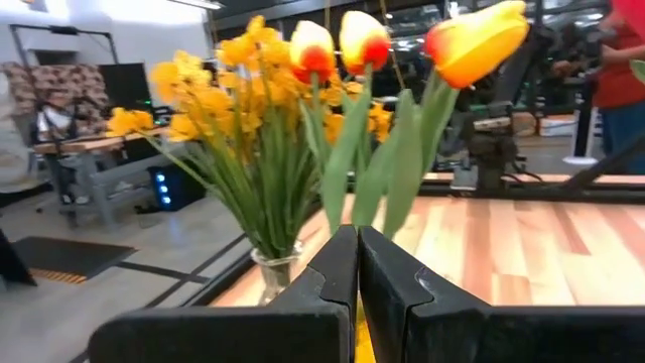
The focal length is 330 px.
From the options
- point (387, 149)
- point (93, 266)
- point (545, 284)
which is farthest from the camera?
point (93, 266)

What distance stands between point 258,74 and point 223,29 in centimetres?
561.0

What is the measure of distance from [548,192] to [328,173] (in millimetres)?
636

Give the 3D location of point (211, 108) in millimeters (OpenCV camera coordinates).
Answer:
(-91, -60, 258)

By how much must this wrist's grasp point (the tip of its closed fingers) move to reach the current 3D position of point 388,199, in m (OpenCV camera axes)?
(0.026, -0.011, 0.080)

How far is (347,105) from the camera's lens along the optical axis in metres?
0.232

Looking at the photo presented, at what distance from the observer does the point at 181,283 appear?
2.080 metres

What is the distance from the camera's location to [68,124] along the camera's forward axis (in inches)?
124.59

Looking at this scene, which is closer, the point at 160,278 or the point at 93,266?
the point at 160,278

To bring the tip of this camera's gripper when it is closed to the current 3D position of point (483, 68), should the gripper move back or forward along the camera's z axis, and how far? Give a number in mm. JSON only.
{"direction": "forward", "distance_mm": 49}

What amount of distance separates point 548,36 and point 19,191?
543.6 centimetres

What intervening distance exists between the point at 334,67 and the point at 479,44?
4.46 inches

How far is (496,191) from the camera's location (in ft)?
2.327

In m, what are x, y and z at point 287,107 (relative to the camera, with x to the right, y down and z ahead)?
(-0.034, -0.068, 0.286)

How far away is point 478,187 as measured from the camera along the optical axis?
2.387 feet

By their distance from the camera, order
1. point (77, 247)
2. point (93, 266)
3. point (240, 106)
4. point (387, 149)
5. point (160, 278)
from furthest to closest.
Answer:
1. point (77, 247)
2. point (93, 266)
3. point (160, 278)
4. point (240, 106)
5. point (387, 149)

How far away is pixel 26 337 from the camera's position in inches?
68.75

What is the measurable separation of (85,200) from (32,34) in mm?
1709

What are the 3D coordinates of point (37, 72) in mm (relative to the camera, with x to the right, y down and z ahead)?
(-2870, -1121, 3215)

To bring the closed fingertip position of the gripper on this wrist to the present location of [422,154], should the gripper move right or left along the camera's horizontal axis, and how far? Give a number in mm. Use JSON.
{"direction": "right", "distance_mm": 45}

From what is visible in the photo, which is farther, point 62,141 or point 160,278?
point 62,141

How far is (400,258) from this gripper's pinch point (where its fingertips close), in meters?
0.032

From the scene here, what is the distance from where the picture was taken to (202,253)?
2.472 m

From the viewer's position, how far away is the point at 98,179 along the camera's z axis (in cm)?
298.3

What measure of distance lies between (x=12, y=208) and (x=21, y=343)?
3.385m

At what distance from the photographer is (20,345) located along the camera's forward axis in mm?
1690
